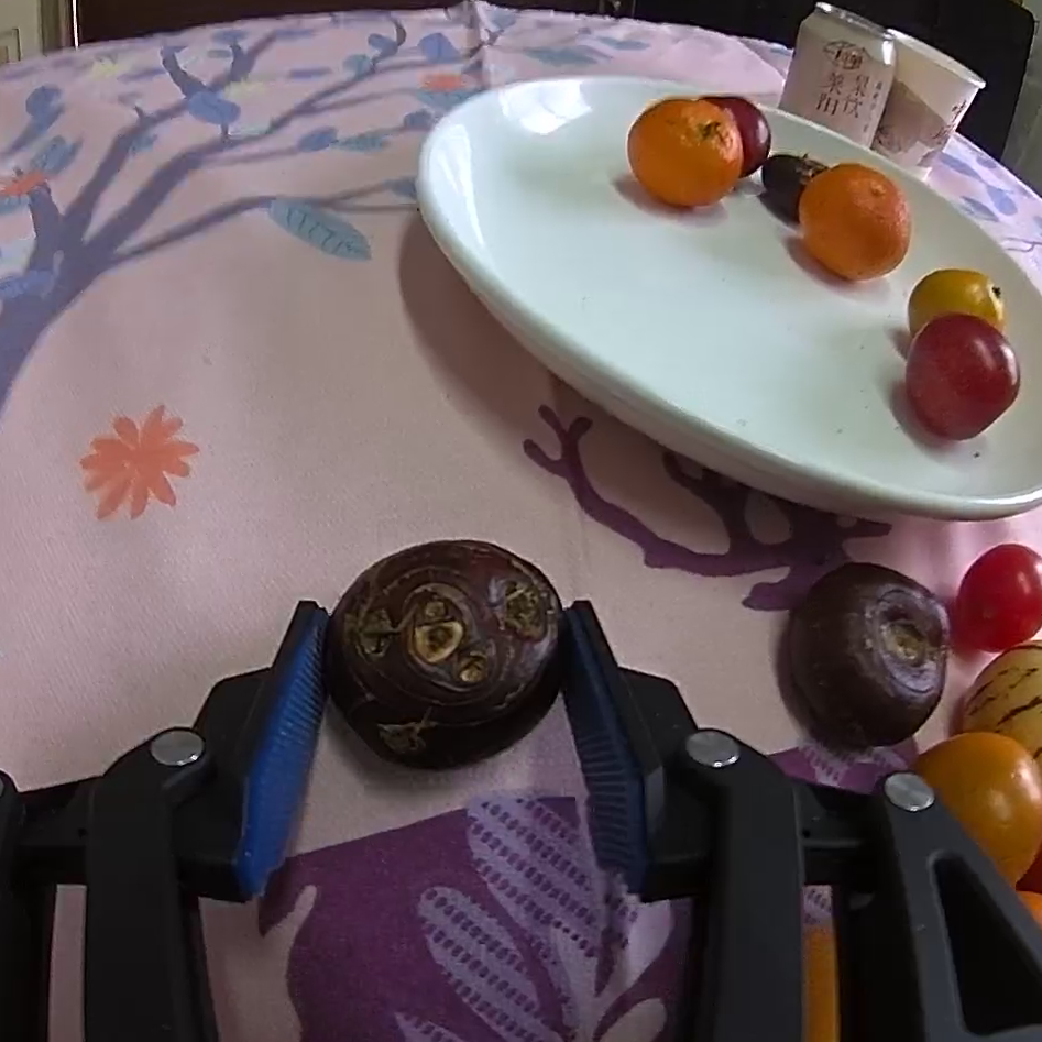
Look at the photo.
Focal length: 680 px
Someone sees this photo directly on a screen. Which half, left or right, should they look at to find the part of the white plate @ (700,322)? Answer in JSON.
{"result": "right"}
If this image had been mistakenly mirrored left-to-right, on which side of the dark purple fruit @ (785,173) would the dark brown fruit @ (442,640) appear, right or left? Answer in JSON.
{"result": "right"}
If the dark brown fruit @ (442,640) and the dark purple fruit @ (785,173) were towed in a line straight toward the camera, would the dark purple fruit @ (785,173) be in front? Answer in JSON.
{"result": "no"}
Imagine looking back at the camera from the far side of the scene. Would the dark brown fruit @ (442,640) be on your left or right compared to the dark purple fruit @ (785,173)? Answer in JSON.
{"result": "right"}
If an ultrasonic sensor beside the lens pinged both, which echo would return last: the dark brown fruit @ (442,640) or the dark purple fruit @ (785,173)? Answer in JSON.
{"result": "the dark purple fruit"}
